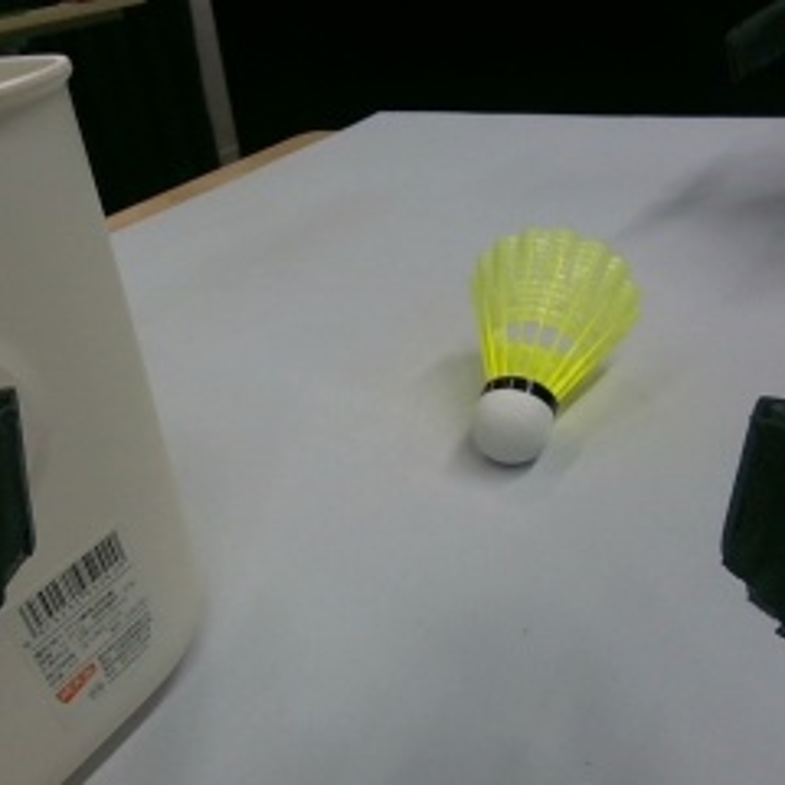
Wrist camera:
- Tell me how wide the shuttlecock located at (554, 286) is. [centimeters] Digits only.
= 5.0
